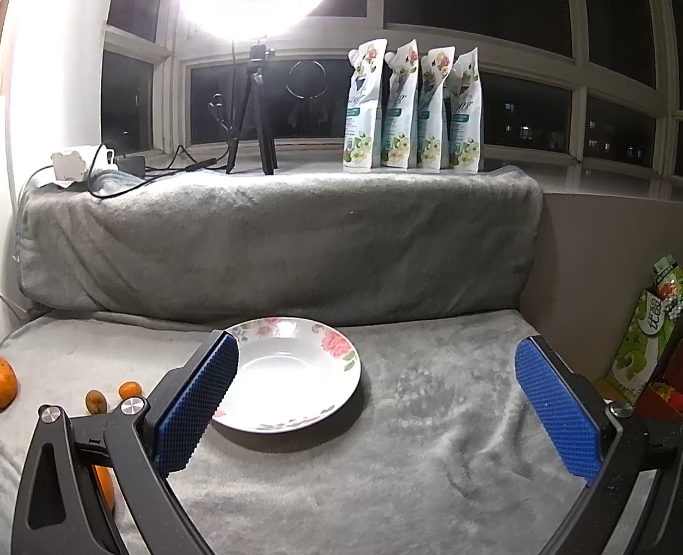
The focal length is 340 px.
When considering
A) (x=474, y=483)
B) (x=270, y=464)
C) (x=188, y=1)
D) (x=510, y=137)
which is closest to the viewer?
(x=474, y=483)

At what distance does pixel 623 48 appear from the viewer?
844 millimetres

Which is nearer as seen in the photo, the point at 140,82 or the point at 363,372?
the point at 363,372

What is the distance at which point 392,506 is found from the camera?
0.690 feet

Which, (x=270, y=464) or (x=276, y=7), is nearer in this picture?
(x=270, y=464)

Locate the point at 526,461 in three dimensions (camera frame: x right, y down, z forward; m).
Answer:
(0.152, 0.164, 0.225)

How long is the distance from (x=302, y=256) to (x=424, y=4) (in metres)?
1.09

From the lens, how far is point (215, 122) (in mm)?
1071

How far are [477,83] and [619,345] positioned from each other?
63.1 centimetres

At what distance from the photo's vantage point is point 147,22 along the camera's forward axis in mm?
744

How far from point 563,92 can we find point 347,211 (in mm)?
1284

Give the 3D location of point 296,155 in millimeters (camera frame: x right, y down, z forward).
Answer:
(-161, -417, 1101)

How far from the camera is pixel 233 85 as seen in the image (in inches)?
39.58

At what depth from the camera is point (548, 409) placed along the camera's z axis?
0.274 feet

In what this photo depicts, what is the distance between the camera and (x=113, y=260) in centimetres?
38.7

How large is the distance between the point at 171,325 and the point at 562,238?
1.943ft

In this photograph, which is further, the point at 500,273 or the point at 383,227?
the point at 500,273

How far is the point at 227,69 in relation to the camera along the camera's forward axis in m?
0.97

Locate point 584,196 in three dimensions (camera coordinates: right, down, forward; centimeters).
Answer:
(36.6, -11.4, 40.0)

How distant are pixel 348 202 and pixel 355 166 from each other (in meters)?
0.19

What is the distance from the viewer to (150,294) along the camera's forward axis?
414mm

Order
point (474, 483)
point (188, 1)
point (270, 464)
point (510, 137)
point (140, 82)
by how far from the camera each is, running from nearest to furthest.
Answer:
point (474, 483) → point (270, 464) → point (188, 1) → point (140, 82) → point (510, 137)

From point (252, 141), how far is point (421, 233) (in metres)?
0.93
